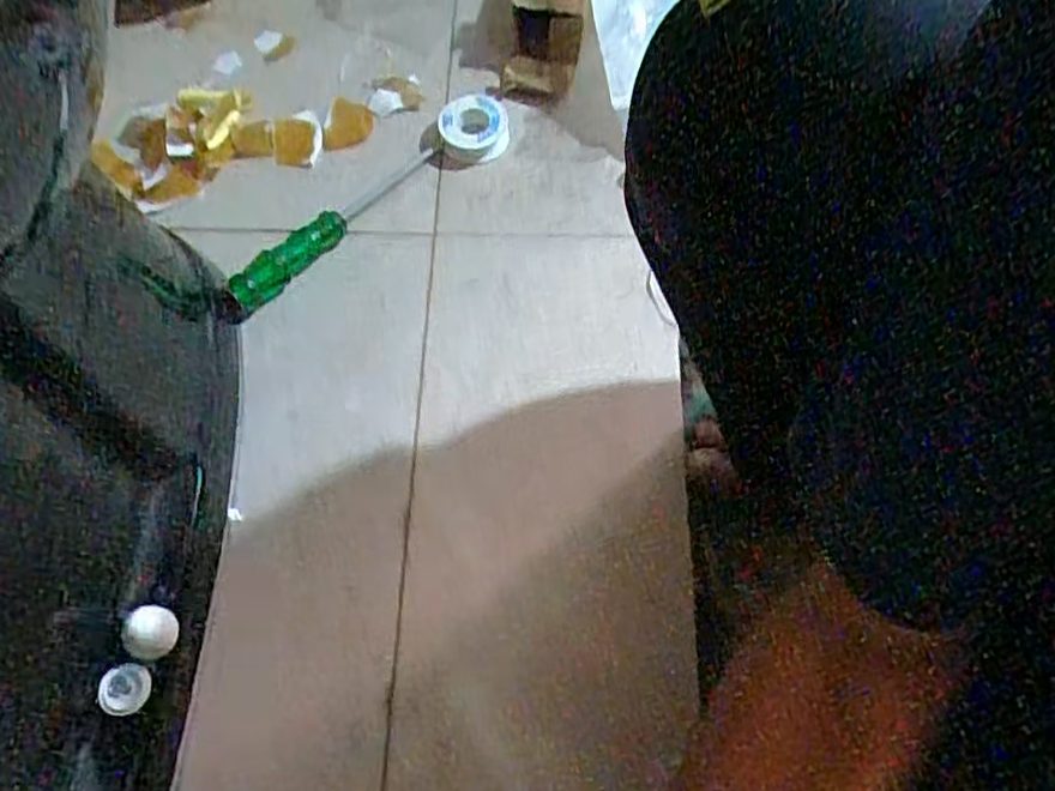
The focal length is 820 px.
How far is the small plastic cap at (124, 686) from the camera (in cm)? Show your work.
Edge pixels: (97, 690), (152, 690)
Physical size across the line of sight ≈ 2.8 cm
Size in the image = 152 - 97 = 55 px
Depth = focal length · physical size / size in the image = 820 · 2.8 / 55 = 41.7 cm
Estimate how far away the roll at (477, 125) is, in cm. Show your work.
Edge pixels: (436, 128), (509, 128)
Physical size across the line of sight ≈ 5.5 cm
Size in the image = 509 - 436 = 73 px
Depth = focal length · physical size / size in the image = 820 · 5.5 / 73 = 61.8 cm
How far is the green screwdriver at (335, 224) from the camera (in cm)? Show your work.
Edge pixels: (239, 311), (436, 146)
Physical size across the line of sight ≈ 18.0 cm
Size in the image = √((436 - 239)² + (311 - 146)²) = 257 px
Depth = focal length · physical size / size in the image = 820 · 18.0 / 257 = 57.4 cm
